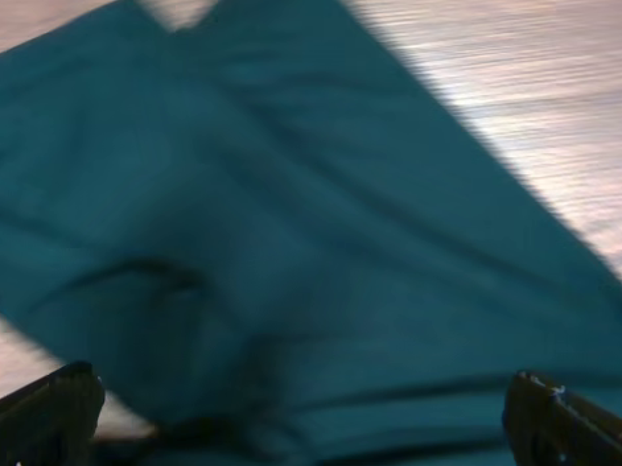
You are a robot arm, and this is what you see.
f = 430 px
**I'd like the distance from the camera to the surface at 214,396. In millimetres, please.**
290 millimetres

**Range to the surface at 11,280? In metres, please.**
0.279 metres

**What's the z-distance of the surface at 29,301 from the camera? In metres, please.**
0.280 metres

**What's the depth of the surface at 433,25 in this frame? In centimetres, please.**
30.1 centimetres

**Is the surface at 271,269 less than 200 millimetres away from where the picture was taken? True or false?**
false

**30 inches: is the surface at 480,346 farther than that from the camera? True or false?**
false

